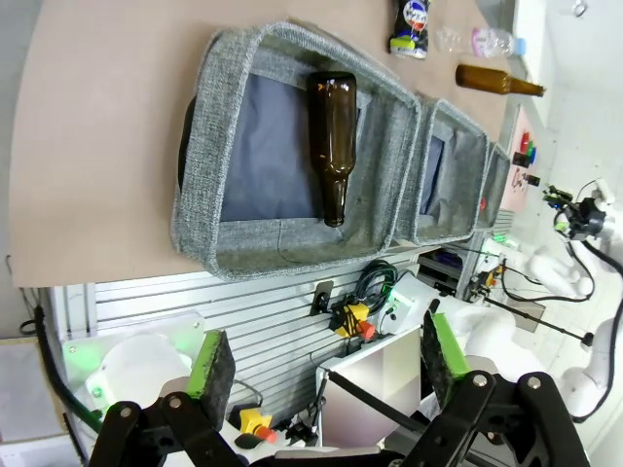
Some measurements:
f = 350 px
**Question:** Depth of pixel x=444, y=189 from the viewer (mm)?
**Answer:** About 720 millimeters.

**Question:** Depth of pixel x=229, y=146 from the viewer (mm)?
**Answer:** About 257 millimeters.

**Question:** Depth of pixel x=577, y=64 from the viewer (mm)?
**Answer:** About 2151 millimeters.

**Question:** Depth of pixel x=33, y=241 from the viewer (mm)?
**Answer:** About 225 millimeters.

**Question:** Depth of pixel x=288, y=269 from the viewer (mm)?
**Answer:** About 361 millimeters.

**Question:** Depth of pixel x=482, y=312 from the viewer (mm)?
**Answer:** About 919 millimeters.

